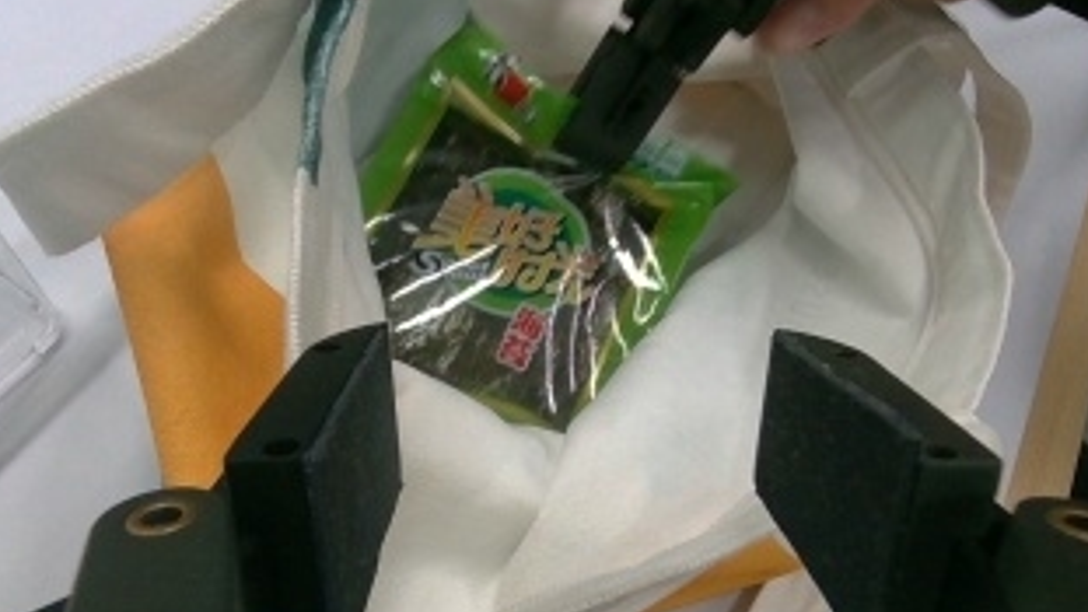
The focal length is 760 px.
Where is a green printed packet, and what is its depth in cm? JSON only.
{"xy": [530, 246], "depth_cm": 24.5}
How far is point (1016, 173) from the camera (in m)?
0.291
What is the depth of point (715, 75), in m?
0.306
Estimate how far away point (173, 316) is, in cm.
16.1
